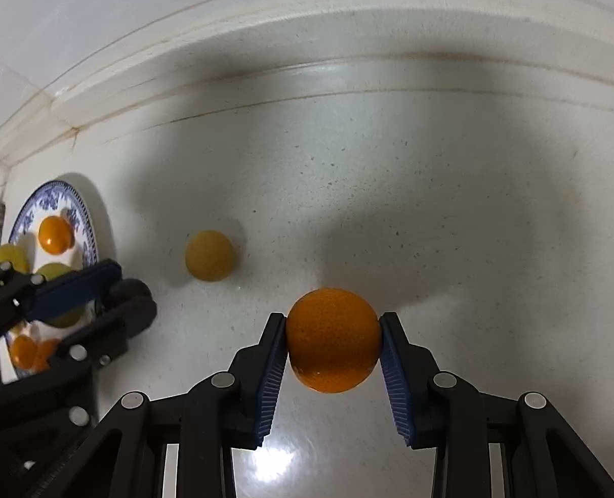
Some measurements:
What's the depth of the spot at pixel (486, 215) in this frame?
Looks like 142 mm.
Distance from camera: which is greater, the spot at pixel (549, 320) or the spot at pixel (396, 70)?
The spot at pixel (396, 70) is the farther one.
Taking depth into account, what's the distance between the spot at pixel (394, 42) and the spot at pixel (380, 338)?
Somewhere around 167 mm.
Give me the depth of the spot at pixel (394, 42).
The spot at pixel (394, 42) sits about 154 mm away.
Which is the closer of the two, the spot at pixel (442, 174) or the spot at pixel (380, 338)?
It looks like the spot at pixel (380, 338) is nearer.
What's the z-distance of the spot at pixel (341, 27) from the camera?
The camera is 147 mm from the spot at pixel (341, 27).
